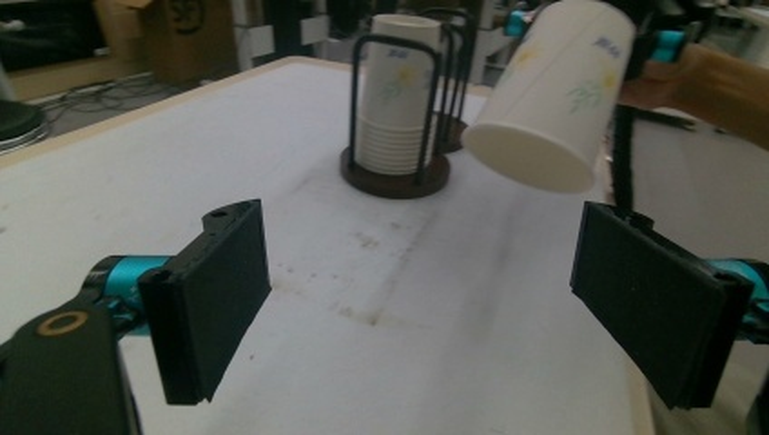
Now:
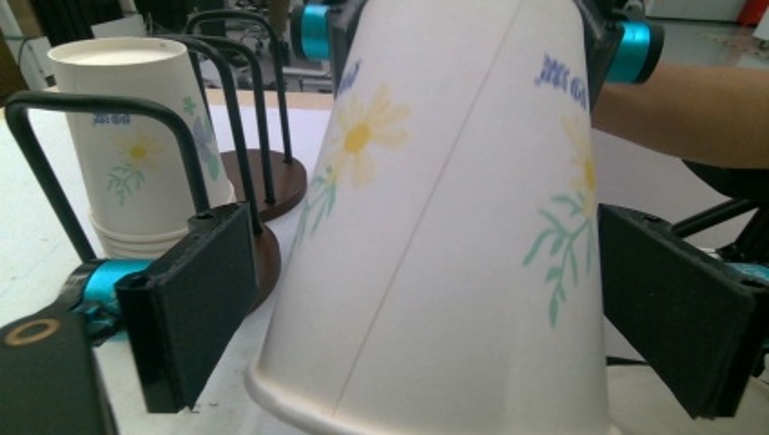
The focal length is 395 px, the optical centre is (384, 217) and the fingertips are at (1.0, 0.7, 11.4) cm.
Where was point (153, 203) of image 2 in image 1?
[401, 107]
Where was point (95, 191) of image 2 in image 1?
[370, 95]
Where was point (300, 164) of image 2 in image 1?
[463, 124]
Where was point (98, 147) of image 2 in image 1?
[384, 70]
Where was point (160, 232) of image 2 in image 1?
[401, 127]
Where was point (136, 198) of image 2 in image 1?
[393, 102]
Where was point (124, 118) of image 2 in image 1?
[404, 55]
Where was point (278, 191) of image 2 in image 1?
[451, 136]
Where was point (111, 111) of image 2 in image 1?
[403, 48]
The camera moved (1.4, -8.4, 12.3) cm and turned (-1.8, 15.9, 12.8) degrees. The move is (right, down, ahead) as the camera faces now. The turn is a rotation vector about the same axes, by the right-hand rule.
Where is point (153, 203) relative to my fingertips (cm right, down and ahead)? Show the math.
In image 1: (401, 107)
Lens distortion: small
Corrected for the turn = (401, 107) rotated by (1.8, -15.9, -12.8) degrees = (262, 101)
Disparity in x = 262 - 153 = 109 px
Pixels from centre = 262 - 384 = -122 px
Depth = (focal length * move right - pixels from centre * move ahead) / disparity = (395 * 1.4 - (-122) * 12.3) / 109 = (553 - (-1500.6)) / 109 = 2053.6 / 109 = 18.8 cm
Right of the camera = (x - centre x) * depth / focal length = (153 - 384) * 18.8 / 395 = -11.0 cm
Down from the camera = (y - centre y) * depth / focal length = (203 - 217) * 18.8 / 395 = -0.7 cm
From the fingertips = (right, down, depth) - fingertips = (-11.0, -0.7, 18.8) - (1.0, 0.7, 11.4) = (-12.0, -1.4, 7.4) cm
Between the fingers? no
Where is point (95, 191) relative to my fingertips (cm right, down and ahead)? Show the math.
In image 1: (370, 95)
Lens distortion: small
Corrected for the turn = (370, 95) rotated by (1.8, -15.9, -12.8) degrees = (225, 93)
Disparity in x = 225 - 95 = 130 px
Pixels from centre = 225 - 384 = -159 px
Depth = (focal length * move right - pixels from centre * move ahead) / disparity = (395 * 1.4 - (-159) * 12.3) / 130 = (553 - (-1955.7)) / 130 = 2508.7 / 130 = 19.3 cm
Right of the camera: about -14.3 cm
Down from the camera: about -1.3 cm
From the fingertips = (right, down, depth) - fingertips = (-14.3, -1.3, 19.3) - (1.0, 0.7, 11.4) = (-15.3, -2.0, 7.9) cm
Between the fingers? no
